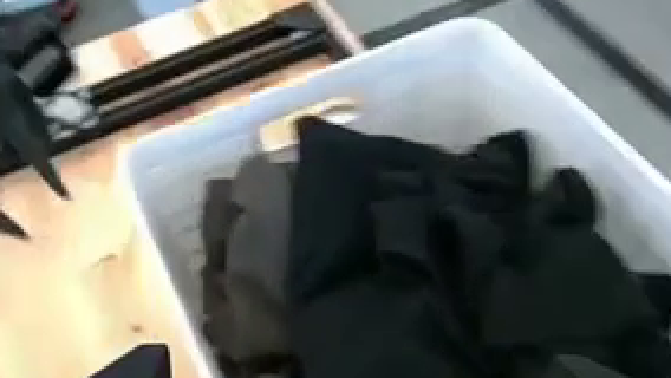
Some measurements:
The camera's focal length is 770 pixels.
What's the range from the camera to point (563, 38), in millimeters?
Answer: ~2139 mm.
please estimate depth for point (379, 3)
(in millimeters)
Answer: ~2287 mm.
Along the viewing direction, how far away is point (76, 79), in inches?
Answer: ~37.1 in.
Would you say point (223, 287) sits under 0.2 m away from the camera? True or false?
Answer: False.
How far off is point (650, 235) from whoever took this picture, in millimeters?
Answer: ~478 mm.
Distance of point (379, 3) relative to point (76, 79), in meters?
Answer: ~1.471 m.
